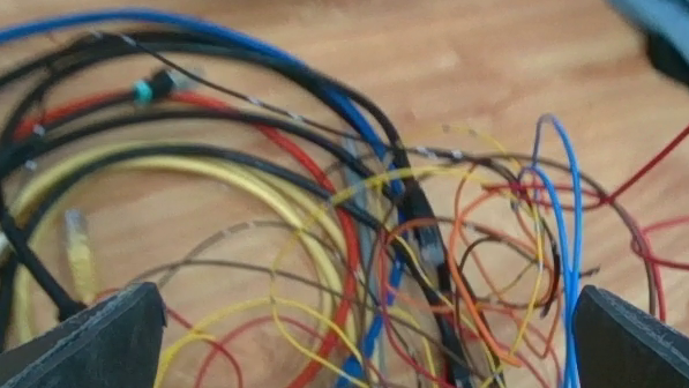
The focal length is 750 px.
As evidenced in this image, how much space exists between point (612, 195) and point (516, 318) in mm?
133

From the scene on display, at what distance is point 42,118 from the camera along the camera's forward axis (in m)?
0.38

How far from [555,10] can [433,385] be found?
339 mm

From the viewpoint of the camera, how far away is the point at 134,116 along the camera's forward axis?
0.37 meters

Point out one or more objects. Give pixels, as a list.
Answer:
- cables [277, 305]

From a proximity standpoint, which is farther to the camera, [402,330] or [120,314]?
[402,330]

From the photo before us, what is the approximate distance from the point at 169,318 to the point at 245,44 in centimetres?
17.5

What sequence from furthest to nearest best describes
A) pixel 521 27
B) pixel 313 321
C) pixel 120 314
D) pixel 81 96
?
pixel 521 27 > pixel 81 96 > pixel 313 321 > pixel 120 314

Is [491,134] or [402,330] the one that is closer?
[402,330]

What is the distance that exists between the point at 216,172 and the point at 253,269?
2.08 inches

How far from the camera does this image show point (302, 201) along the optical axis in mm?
399

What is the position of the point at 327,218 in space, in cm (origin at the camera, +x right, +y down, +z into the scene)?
(-0.9, 1.3, 39.6)

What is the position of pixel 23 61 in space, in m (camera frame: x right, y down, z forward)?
(-0.167, -0.069, 0.396)

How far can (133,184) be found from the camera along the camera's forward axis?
0.38m

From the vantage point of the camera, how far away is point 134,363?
0.436 ft

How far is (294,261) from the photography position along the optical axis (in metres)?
0.39

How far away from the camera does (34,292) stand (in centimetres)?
33.4

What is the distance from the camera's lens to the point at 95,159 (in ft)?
1.18
